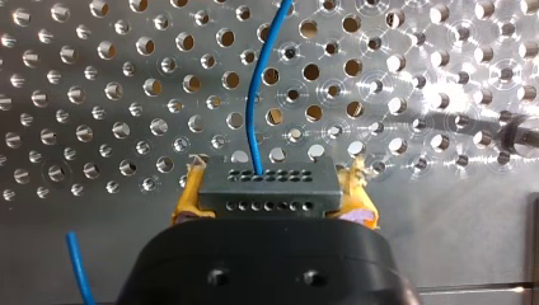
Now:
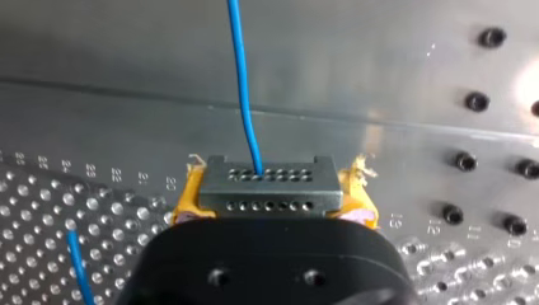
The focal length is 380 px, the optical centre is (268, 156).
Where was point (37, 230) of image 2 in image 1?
out of view
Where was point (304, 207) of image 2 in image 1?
moved
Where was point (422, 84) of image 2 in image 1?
hidden
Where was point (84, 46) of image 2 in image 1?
out of view
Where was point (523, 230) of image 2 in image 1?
out of view
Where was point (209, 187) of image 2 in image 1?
on the gripper
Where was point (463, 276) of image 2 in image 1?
out of view
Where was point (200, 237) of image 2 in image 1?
on the gripper
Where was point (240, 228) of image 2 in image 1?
on the gripper
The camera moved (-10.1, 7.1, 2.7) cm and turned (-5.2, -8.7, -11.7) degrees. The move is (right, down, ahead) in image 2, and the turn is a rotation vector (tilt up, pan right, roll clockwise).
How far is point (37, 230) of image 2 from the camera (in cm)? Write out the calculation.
Match in image 1: out of view, so can't triangulate
Depth by eye ≈ 29.2 cm
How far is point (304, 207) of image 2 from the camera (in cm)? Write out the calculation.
Match in image 1: it moved, so can't triangulate
Depth by eye ≈ 11.6 cm
